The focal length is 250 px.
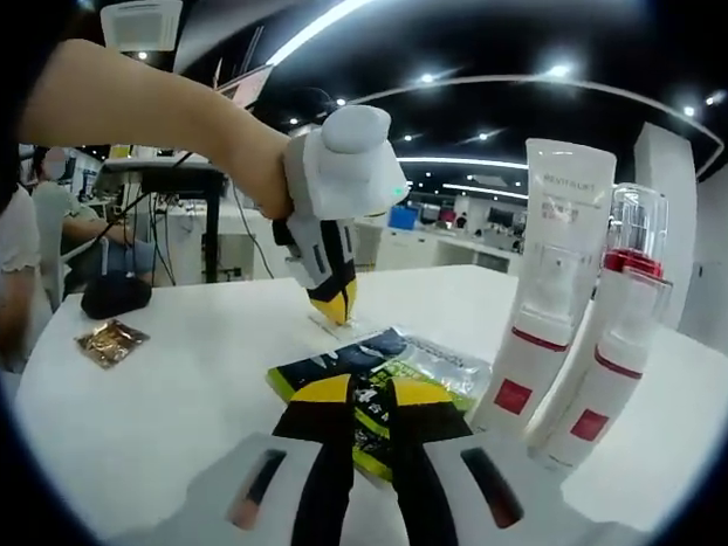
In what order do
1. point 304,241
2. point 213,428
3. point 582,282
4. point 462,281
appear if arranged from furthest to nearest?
1. point 462,281
2. point 304,241
3. point 213,428
4. point 582,282

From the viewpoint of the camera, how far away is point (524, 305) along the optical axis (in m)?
0.095

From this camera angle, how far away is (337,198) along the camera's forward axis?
0.147 meters

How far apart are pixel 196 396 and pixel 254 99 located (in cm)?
49.9

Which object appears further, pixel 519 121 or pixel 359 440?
pixel 519 121

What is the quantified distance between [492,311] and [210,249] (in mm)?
687

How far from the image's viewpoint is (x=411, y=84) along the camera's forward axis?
2475 millimetres

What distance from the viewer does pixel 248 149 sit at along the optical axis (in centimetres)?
14.5

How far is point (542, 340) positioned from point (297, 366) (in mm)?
172

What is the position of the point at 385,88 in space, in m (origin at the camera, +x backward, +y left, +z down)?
(-2.737, -0.281, -2.568)

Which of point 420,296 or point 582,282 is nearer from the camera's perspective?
point 582,282

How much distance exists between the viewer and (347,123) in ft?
0.398

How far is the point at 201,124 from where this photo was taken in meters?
0.131

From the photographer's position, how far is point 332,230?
0.751 ft

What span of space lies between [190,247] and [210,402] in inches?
63.43

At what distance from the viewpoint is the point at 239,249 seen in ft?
6.078

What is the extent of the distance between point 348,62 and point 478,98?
1746 mm

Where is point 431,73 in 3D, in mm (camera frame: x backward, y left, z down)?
(-2181, -789, -2412)

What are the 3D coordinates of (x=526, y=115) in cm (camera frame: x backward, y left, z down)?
(-227.7, -214.9, -211.9)

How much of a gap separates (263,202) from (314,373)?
13.6 centimetres

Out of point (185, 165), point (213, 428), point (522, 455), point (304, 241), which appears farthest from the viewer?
point (185, 165)

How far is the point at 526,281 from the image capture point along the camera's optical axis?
9.8cm

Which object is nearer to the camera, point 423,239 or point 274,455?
point 274,455
